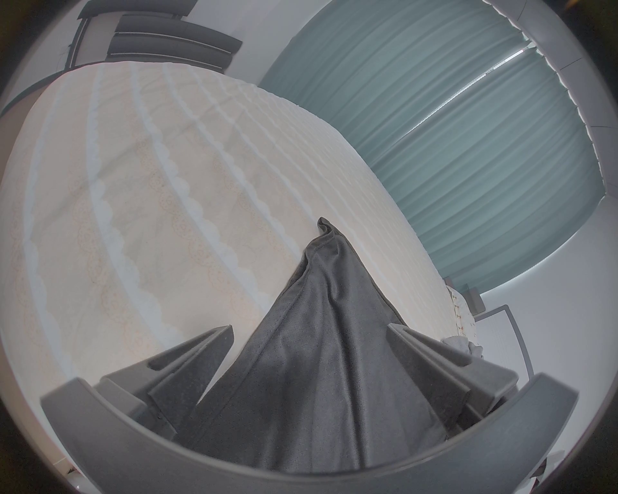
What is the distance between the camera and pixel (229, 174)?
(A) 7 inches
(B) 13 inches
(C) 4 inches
(A) 7 inches
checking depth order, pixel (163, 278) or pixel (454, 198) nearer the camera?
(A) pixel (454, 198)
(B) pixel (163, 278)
(B) pixel (163, 278)
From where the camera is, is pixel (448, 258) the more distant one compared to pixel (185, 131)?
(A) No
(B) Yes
(B) Yes
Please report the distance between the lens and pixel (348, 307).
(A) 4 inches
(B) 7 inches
(B) 7 inches
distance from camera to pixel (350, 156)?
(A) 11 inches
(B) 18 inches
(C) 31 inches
(C) 31 inches
